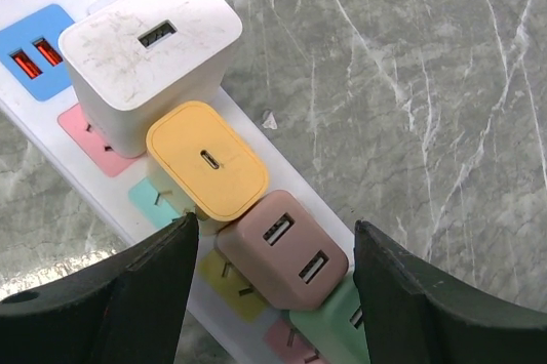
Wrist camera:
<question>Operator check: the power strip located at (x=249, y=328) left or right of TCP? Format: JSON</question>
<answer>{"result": "left"}</answer>
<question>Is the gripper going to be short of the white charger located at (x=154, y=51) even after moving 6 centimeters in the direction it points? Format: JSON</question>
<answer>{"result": false}</answer>
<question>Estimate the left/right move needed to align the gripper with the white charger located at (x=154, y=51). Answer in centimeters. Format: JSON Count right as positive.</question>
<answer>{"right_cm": -3.7}</answer>
